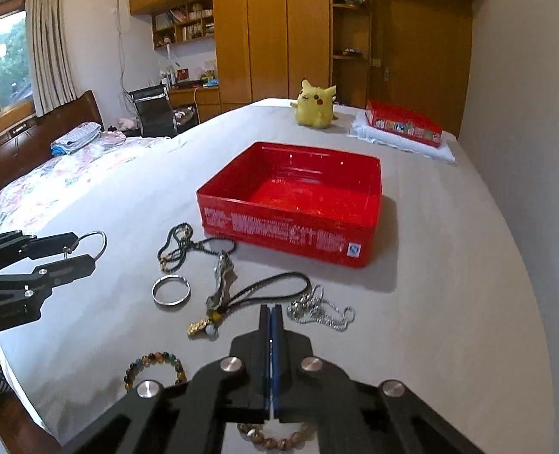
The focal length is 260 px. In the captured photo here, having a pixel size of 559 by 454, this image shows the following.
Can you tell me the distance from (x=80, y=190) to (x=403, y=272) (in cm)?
175.1

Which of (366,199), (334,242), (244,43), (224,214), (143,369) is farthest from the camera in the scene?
(244,43)

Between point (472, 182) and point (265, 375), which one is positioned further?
point (472, 182)

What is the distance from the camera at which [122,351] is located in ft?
0.74

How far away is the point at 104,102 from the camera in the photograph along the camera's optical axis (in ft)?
7.28

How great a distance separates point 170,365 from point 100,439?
0.691 ft

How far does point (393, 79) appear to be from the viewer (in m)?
2.21

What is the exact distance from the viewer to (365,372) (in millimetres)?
216

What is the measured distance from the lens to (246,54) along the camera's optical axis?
2059 mm

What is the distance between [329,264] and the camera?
336 millimetres

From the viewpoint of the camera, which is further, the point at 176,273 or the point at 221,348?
the point at 176,273

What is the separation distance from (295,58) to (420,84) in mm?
1297

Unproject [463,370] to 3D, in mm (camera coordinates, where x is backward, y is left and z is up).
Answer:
(-202, -205, -150)

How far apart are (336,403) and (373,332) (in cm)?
22.2

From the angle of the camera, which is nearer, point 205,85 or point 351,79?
point 351,79

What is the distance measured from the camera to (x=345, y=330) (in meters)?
0.26

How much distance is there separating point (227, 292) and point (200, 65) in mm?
3481

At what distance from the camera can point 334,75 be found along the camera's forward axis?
7.027 ft

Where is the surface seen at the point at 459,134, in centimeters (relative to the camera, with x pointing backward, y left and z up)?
(-220.8, -191.9, 103.1)

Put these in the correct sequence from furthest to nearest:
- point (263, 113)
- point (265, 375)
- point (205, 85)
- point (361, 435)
point (205, 85) > point (263, 113) > point (265, 375) > point (361, 435)

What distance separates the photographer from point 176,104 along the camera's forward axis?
2572 mm

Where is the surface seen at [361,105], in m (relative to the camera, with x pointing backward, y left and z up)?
(-2.254, -0.785, 1.183)

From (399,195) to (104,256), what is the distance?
54.3cm
